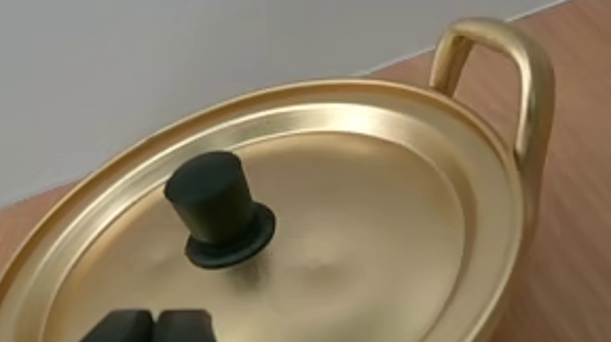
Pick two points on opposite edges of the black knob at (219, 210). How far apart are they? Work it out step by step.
Physical size: about 3.2 cm
Opposite edges: (197, 158), (242, 262)
Size in the image = sqrt((242 - 197)^2 + (262 - 158)^2) = 113 px
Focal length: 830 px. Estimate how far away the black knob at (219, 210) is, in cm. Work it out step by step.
Distance = focal length * physical size / size in the image = 830 * 3.2 / 113 = 23.5 cm
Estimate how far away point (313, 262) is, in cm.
22.5
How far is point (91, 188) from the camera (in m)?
0.304
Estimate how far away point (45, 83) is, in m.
0.429
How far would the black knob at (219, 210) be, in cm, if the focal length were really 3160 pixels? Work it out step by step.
Distance = focal length * physical size / size in the image = 3160 * 3.2 / 113 = 89.5 cm
